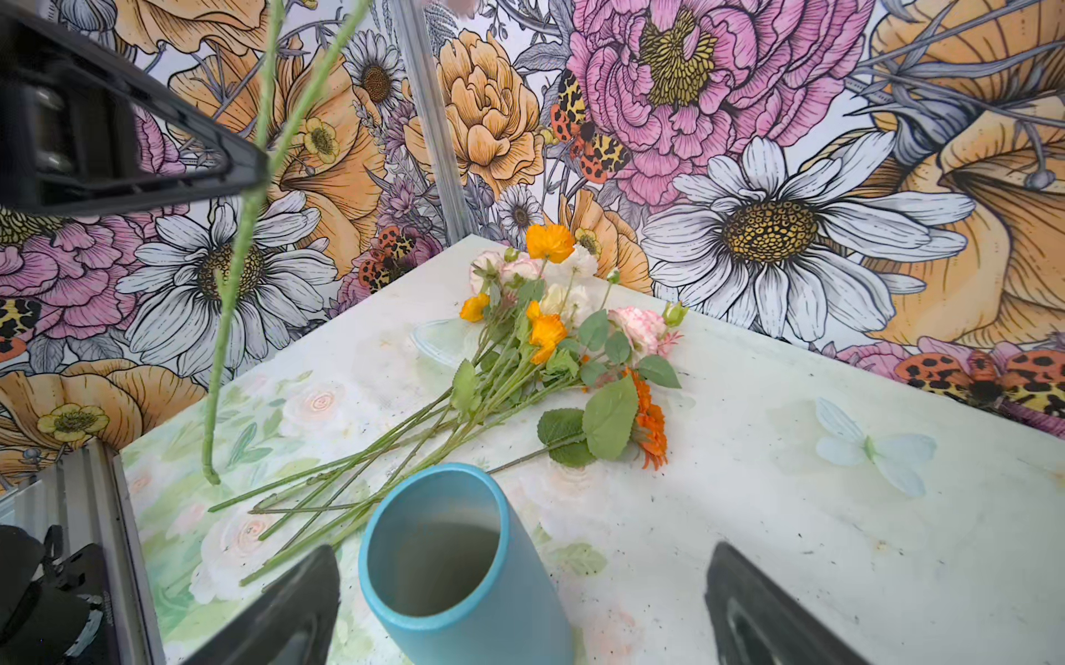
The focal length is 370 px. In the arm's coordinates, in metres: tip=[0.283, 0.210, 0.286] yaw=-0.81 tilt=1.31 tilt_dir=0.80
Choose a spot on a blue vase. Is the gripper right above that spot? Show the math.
Blue vase: at (441, 536)
Spot straight below the gripper: below the picture
Error right in the picture: about -0.063 m
Error up in the picture: about 0.061 m
Picture right, in the arm's axes = (cos(yaw), sin(yaw)) = (cos(-0.81), sin(-0.81)) = (0.689, -0.724)
Picture up, in the arm's axes = (-sin(yaw), cos(yaw)) = (0.724, 0.689)
Move = error right * picture right + error up * picture up = -0.063 * (0.689, -0.724) + 0.061 * (0.724, 0.689) = (0.001, 0.088) m
Target = tip + move = (0.283, 0.210) + (0.001, 0.088) = (0.284, 0.298) m
Distance to move = sqrt(0.001^2 + 0.088^2) = 0.088 m
Lined up (within 0.02 m)? 0.088 >= 0.02, so no
